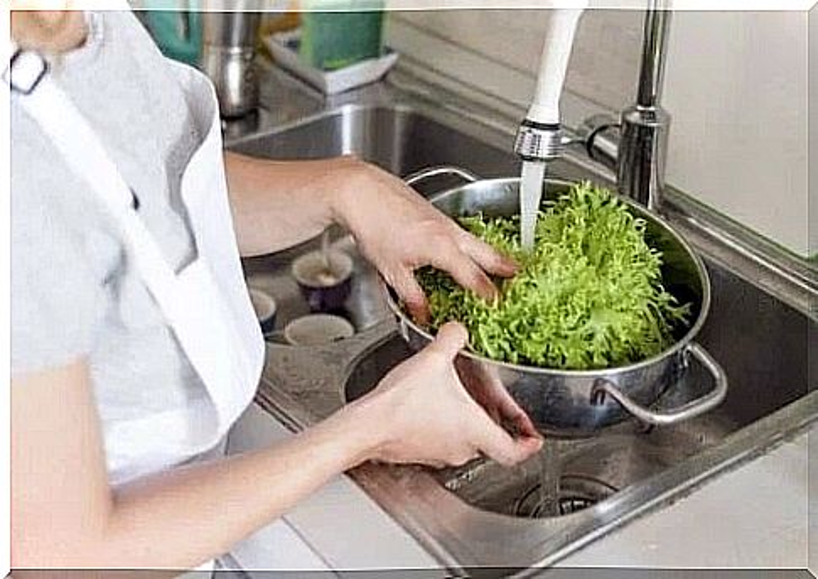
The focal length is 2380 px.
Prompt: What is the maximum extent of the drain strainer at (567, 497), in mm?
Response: 85 mm

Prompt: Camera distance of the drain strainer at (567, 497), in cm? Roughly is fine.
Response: 202 cm

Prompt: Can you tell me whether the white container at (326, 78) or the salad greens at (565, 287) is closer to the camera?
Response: The salad greens

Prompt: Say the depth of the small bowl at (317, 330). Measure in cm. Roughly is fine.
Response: 229 cm

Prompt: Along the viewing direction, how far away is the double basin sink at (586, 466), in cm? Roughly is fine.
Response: 206 cm

